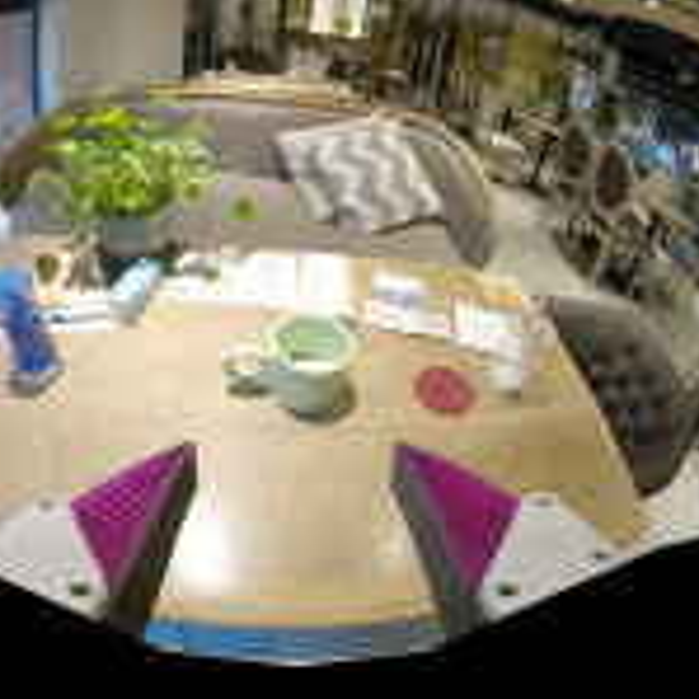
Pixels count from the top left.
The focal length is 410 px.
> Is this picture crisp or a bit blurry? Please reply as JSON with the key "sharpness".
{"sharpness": "a bit blurry"}
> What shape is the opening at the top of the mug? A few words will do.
Round, like a circle
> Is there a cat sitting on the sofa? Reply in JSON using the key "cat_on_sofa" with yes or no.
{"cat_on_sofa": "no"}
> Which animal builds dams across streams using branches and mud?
Beavers build dams across streams using branches and mud.
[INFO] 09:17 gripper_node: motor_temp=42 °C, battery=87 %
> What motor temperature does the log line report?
The log line reports a motor temperature of 42 °C.
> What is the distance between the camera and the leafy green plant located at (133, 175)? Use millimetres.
498 millimetres
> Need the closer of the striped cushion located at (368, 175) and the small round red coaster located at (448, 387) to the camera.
The small round red coaster
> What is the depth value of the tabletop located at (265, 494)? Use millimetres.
416 millimetres
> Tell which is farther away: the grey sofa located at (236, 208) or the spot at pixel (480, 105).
The spot at pixel (480, 105)
